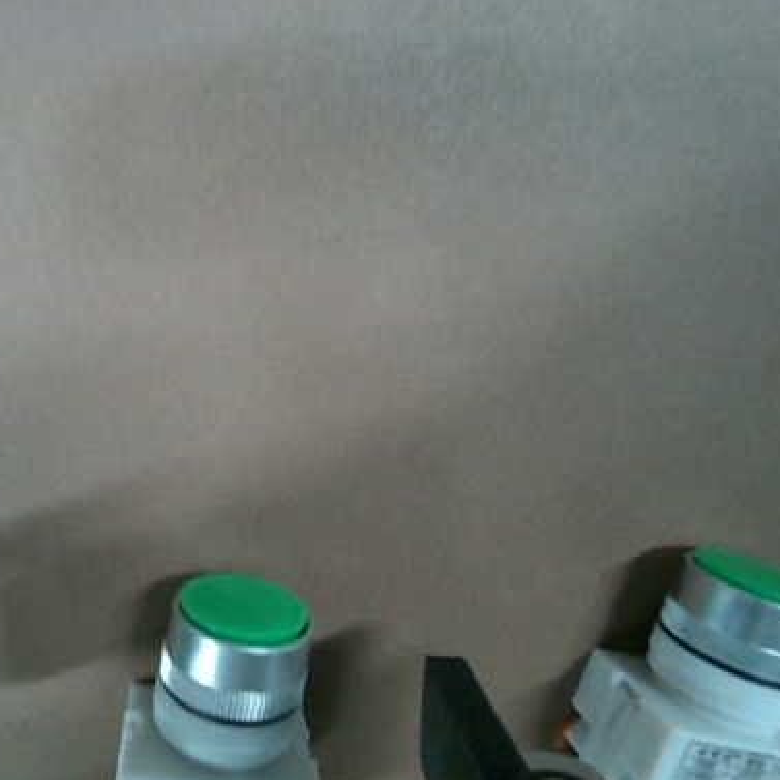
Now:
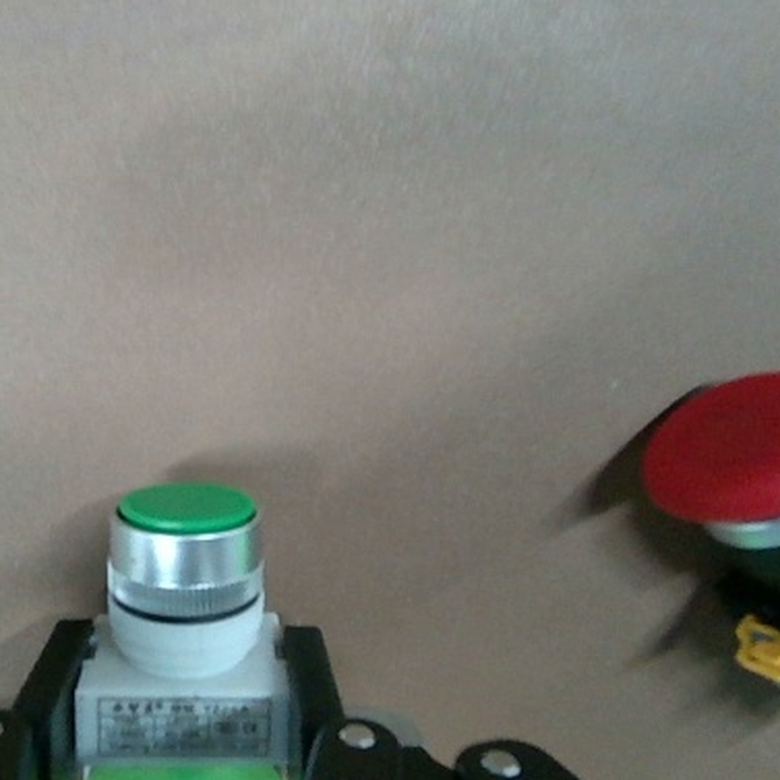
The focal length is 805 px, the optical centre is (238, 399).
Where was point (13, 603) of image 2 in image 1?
[500, 630]
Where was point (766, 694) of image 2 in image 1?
out of view
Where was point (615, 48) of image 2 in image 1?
out of view
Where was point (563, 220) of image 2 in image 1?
out of view
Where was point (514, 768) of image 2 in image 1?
on the gripper
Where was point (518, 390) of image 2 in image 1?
out of view
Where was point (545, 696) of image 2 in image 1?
out of view
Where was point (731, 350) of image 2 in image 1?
out of view
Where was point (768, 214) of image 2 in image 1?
out of view
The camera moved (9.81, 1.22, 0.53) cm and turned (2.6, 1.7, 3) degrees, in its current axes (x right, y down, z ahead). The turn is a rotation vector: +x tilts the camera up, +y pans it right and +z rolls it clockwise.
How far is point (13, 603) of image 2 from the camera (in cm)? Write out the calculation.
Match in image 1: (500, 630)
Lens distortion: small
With the camera's turn undone = (500, 630) rotated by (-2.6, -1.7, -3) degrees = (490, 654)
Disparity in x = 490 − 13 = 477 px
Pixels from centre = 490 − 238 = 252 px
Depth = (focal length × move right − pixels from centre × move ahead) / disparity = (805 × 9.81 − 252 × 0.53) / 477 = (7897.05 − 133.56) / 477 = 7763.49 / 477 = 16.3 cm
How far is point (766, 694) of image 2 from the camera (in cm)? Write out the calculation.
Match in image 1: out of view, so can't triangulate
Estimated depth ≈ 18.5 cm
